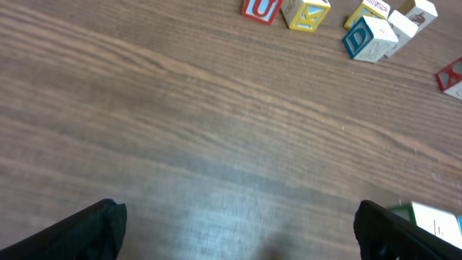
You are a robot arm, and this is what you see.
The whitish football cube at [405, 28] — how far ahead of the fingertips along the approach axis?
In the pointing direction, the distance still to close between the jaws and the whitish football cube at [405, 28] is 18.5 centimeters.
Is the whitish football cube at [405, 28] left or right of the gripper, and by how much?
Laterally, the whitish football cube at [405, 28] lies away from the gripper tips by 17.5 centimeters right.
What's the tool-frame vertical offset between the gripper's line and the whitish football cube at [405, 28]?
In the gripper's frame, the whitish football cube at [405, 28] sits relative to its pointing line, up or down, at 6.2 centimeters up.
